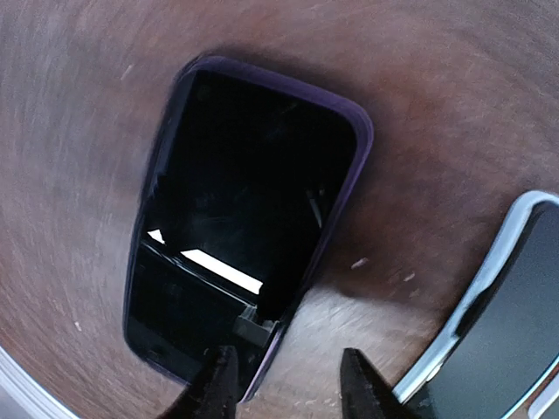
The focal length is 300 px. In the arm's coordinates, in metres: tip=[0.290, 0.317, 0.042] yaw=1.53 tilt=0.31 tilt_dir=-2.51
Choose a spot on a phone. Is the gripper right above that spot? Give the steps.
Phone: at (260, 152)
Where the gripper would land: (301, 322)
Error right in the image ≈ -0.013 m
Error up in the image ≈ 0.072 m
Image right, in the arm's axes = (cos(yaw), sin(yaw)) = (cos(1.53), sin(1.53)) = (0.041, 0.999)
Image up, in the arm's axes = (-sin(yaw), cos(yaw)) = (-0.999, 0.041)
Move = error right * image right + error up * image up = -0.013 * (0.041, 0.999) + 0.072 * (-0.999, 0.041) = (-0.072, -0.010) m
Goal = tip + move = (0.290, 0.317) + (-0.072, -0.010) = (0.218, 0.307) m
Distance to move = sqrt((-0.072)^2 + (-0.010)^2) = 0.073 m
Lined up (within 0.02 m)? 0.073 >= 0.02, so no
